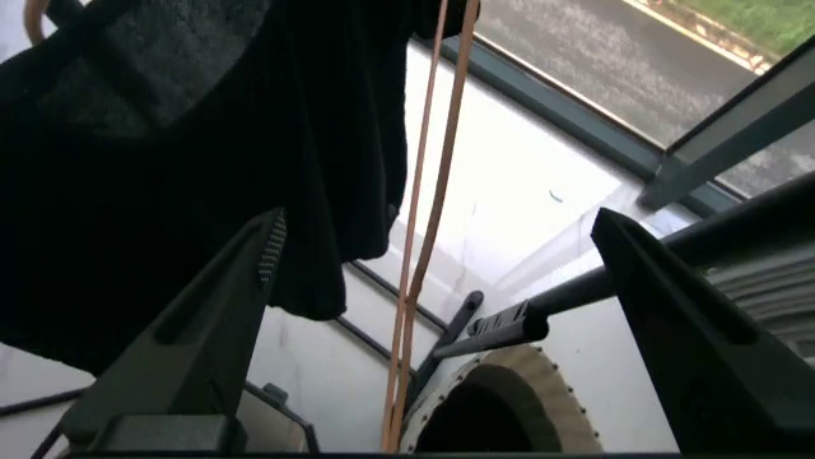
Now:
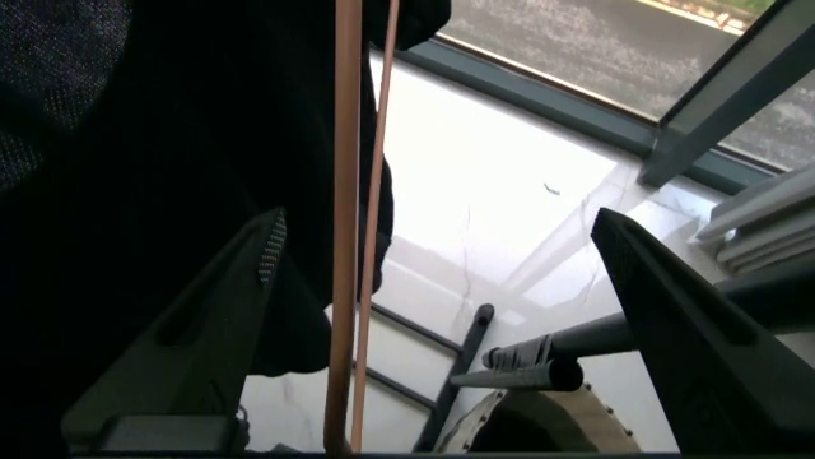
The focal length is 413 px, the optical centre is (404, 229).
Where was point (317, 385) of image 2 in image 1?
[311, 340]
